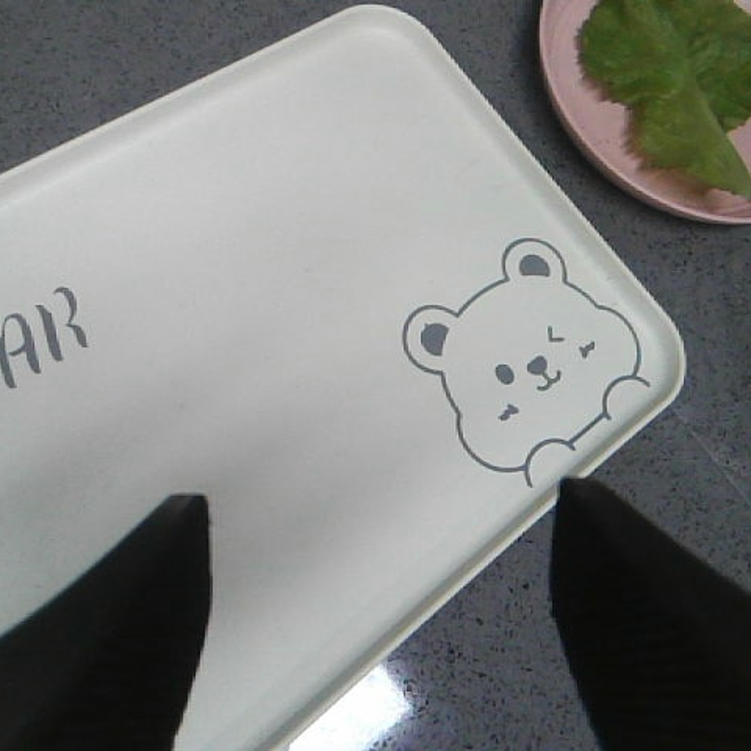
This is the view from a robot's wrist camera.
Q: Suppose the picture is rotated 270 degrees clockwise. Is the leaf then in the top or bottom half?
A: top
Q: If the leaf were nudged toward the picture's centre line, which way would it travel, right or left?
A: left
